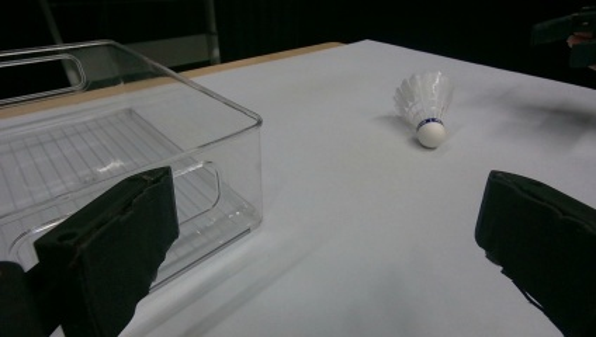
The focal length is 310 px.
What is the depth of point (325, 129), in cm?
33.6
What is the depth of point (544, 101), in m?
0.436
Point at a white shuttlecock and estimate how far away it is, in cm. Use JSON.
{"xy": [423, 97], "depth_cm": 32.2}
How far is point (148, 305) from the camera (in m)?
0.161
